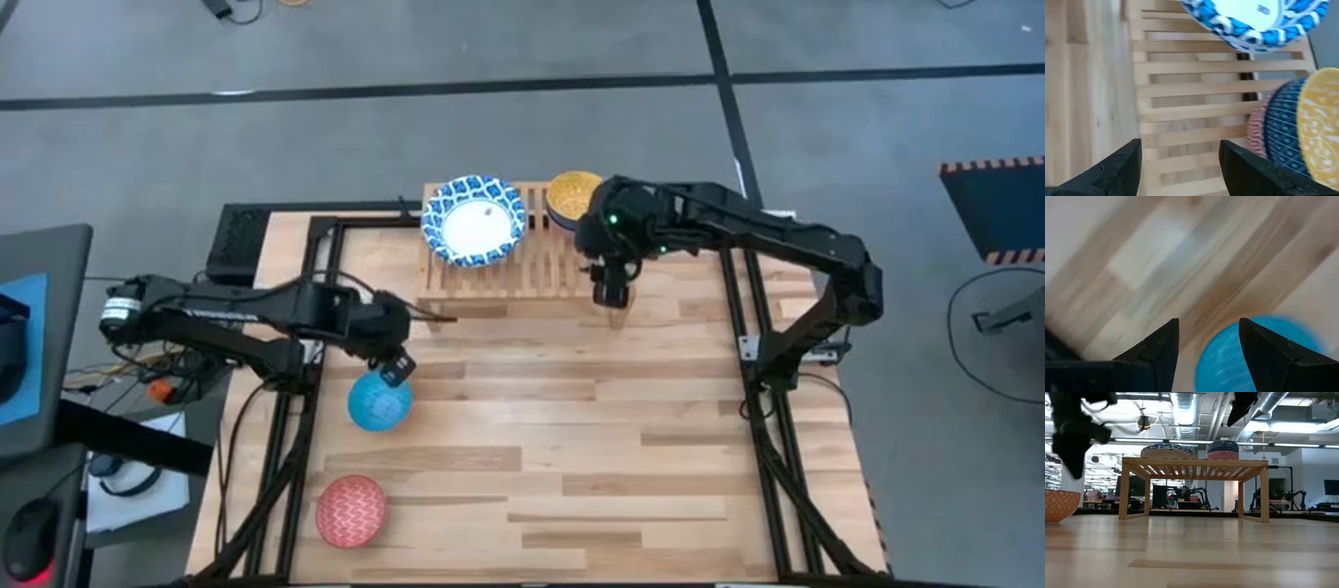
forward gap from fingertips along the approach axis to the dark blue bowl at <1282, 125> = 5cm
the yellow bowl at <1332, 125> fingertip range = 19cm
the dark blue bowl at <1282, 125> horizontal offset from tool tip = 8cm right
